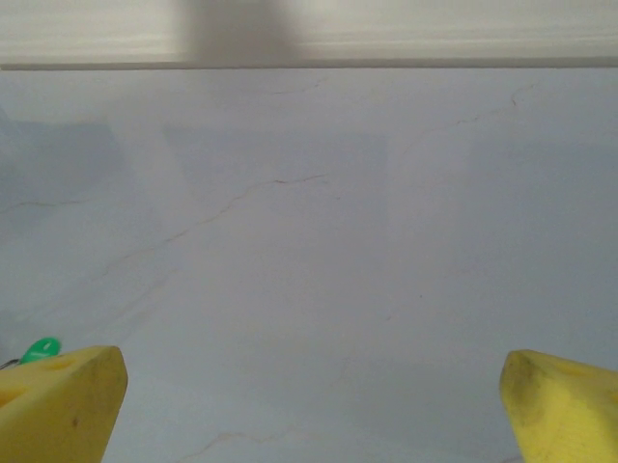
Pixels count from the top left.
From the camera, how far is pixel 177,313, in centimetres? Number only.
25.9
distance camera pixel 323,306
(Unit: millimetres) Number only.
249
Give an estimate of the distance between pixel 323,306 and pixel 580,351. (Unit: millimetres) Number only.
147
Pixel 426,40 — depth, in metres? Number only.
0.478
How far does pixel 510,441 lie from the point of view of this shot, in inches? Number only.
7.2
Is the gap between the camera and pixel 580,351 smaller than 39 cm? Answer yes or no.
yes
